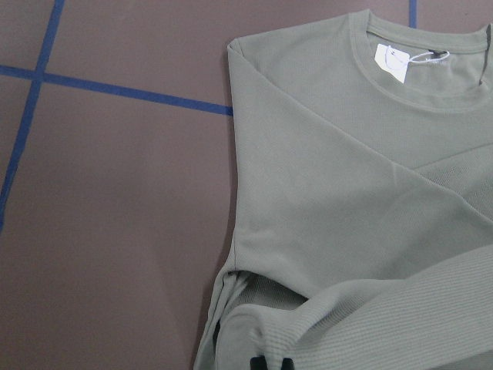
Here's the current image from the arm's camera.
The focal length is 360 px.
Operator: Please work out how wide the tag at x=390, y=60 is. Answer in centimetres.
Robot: 4.0 centimetres
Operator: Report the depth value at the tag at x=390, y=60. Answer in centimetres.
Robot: 41.8 centimetres
